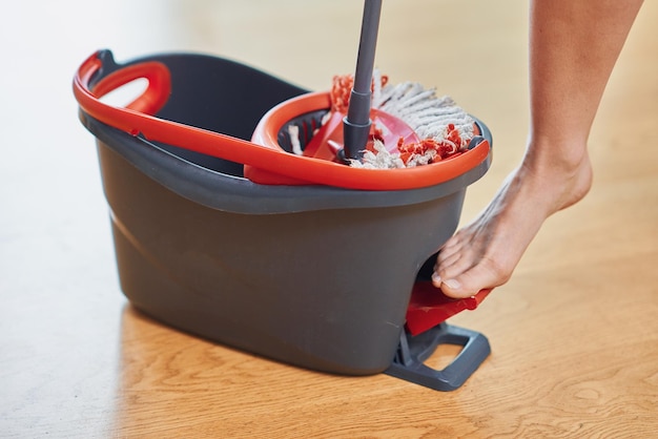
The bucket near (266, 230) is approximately 27.7 cm in width.
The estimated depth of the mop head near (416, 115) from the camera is 147.2 cm.
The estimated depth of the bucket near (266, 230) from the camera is 138.1 cm.
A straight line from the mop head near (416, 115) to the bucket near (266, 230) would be 22.3 cm long.
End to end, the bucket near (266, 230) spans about 49.4 cm.
